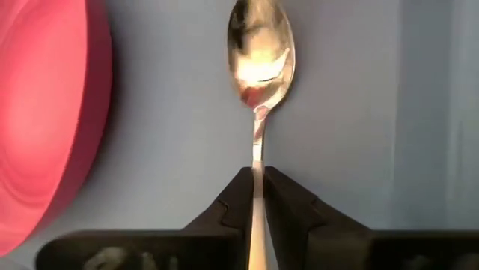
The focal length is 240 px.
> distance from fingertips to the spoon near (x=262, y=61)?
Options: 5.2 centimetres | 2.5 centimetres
5.2 centimetres
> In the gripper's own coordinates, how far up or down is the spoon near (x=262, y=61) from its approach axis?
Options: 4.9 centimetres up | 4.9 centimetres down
4.9 centimetres up
